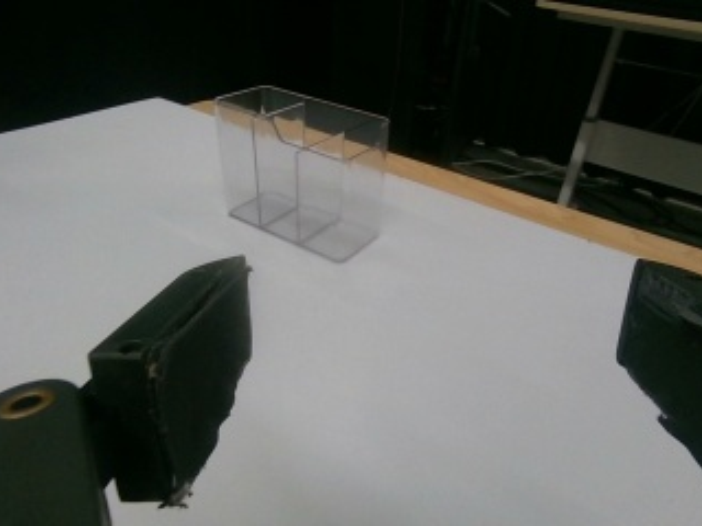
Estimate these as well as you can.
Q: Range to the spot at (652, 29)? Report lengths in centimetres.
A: 103.8 cm
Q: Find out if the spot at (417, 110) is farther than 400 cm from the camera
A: no
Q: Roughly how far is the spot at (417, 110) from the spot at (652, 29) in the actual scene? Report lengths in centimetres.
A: 84.7 cm
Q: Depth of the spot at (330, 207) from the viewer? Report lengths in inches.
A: 13.8 in
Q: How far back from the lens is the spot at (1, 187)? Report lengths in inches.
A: 17.8 in
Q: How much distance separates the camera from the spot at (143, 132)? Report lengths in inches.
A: 22.9 in
